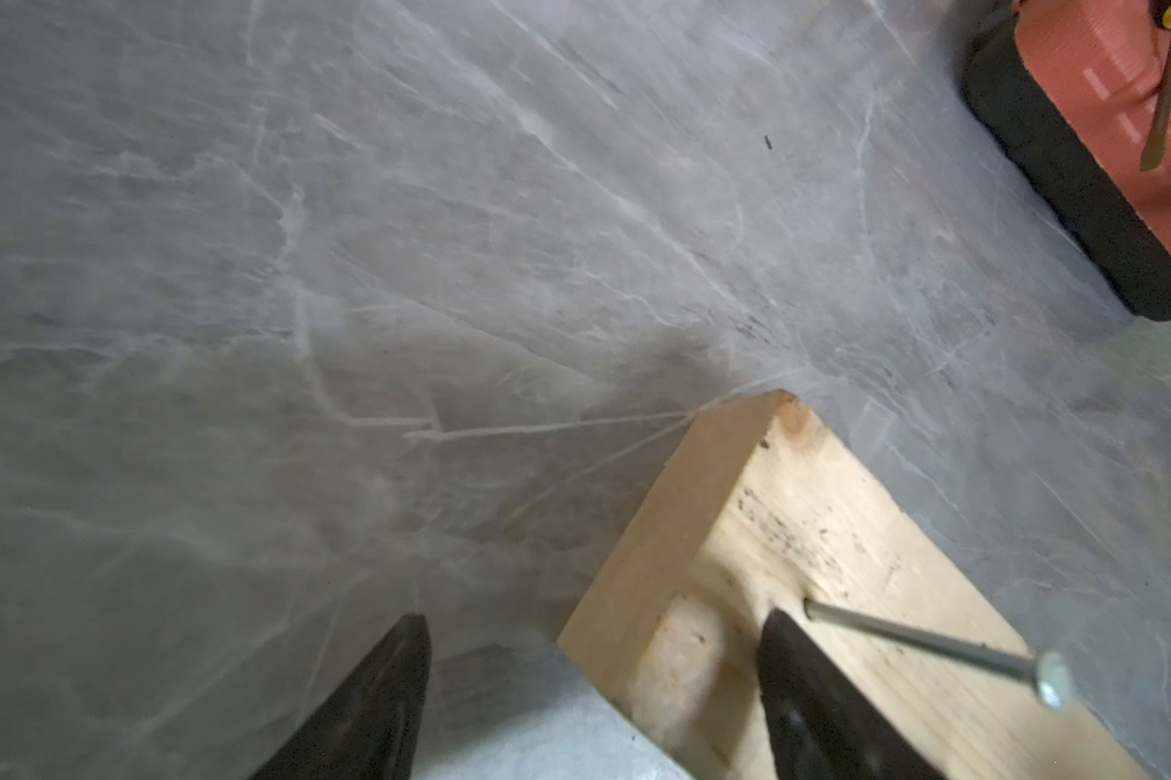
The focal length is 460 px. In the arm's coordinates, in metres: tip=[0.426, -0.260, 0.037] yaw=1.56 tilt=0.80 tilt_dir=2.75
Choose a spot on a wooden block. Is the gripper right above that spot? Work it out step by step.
Wooden block: pixel (764, 521)
Spot straight below the gripper: (549, 613)
Offset right in the image ≈ 0.038 m
Offset up in the image ≈ 0.022 m
Image right, in the arm's axes = (cos(yaw), sin(yaw)) = (cos(1.56), sin(1.56)) = (0.011, 1.000)
Image up, in the arm's axes = (-sin(yaw), cos(yaw)) = (-1.000, 0.011)
Move = offset right · image right + offset up · image up = 0.038 · (0.011, 1.000) + 0.022 · (-1.000, 0.011) = (-0.022, 0.038) m
Goal = tip + move = (0.426, -0.260) + (-0.022, 0.038) = (0.404, -0.222) m
Length of the move = √((-0.022)² + 0.038²) = 0.044 m
Lined up (within 0.02 m)? 0.044 ≥ 0.02, so no
